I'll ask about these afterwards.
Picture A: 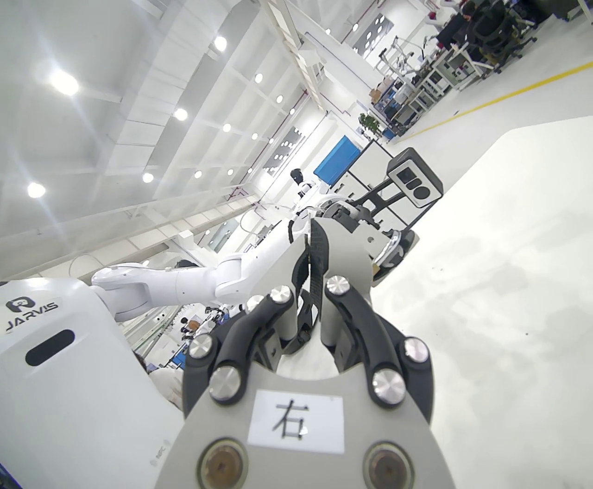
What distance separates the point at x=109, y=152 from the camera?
3.16 m
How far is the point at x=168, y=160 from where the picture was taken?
4.21 m
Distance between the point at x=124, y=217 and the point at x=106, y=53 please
2.89 m
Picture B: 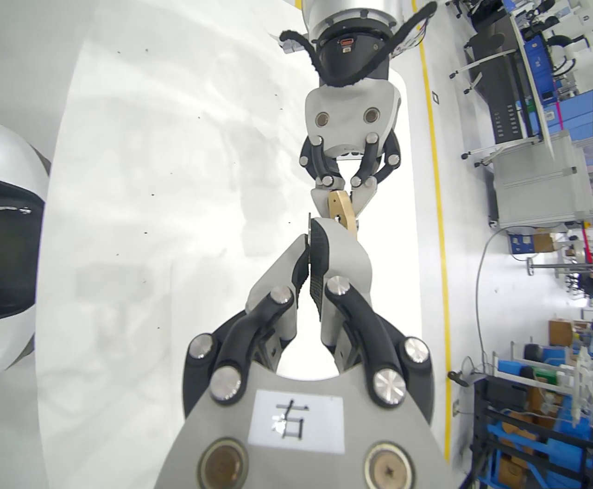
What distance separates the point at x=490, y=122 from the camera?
3.21 m
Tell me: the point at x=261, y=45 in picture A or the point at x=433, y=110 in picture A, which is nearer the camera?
the point at x=261, y=45 in picture A
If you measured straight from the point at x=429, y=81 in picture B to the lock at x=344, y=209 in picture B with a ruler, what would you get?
3.02 m
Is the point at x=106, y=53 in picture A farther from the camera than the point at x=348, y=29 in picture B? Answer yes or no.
yes
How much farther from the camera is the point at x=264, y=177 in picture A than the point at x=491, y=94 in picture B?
4.02 m
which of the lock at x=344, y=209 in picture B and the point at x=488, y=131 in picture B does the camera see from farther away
the point at x=488, y=131 in picture B
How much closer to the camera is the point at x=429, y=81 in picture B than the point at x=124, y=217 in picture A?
1.90 m
